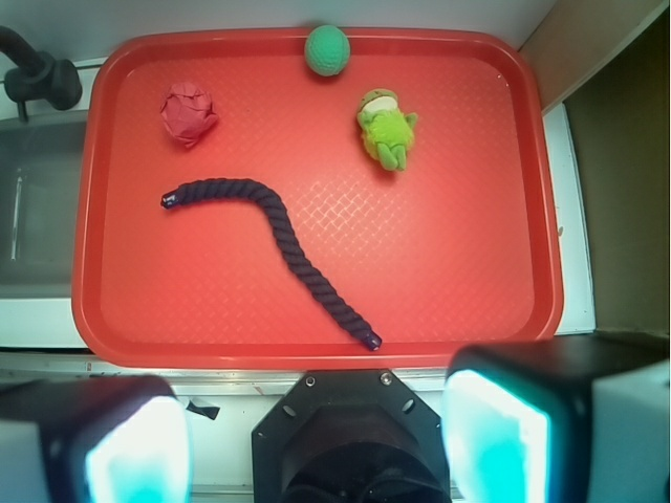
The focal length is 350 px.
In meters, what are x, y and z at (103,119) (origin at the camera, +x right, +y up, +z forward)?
(-0.196, 0.124, 0.301)

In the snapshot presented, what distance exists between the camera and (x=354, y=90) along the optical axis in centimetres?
31.6

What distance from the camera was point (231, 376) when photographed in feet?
0.941

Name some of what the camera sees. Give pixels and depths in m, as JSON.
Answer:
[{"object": "red crumpled toy", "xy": [187, 114], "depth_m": 0.277}, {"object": "red tray", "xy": [472, 262], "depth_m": 0.301}]

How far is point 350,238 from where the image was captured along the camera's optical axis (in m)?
0.301

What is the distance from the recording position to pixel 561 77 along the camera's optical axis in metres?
0.281

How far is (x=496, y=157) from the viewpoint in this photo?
31.3 cm

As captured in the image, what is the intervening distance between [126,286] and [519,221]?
0.353 metres

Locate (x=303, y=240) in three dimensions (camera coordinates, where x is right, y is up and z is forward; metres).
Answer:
(-0.013, 0.014, 0.300)

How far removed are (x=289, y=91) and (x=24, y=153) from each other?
264 mm

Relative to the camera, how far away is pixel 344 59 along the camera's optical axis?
0.978 feet

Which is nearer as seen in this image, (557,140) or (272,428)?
(272,428)

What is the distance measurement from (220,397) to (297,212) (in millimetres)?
170

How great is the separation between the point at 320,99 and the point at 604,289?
316 mm

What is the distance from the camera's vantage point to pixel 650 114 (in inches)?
9.23

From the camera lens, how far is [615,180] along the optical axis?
28.2 cm

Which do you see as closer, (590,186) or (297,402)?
(297,402)
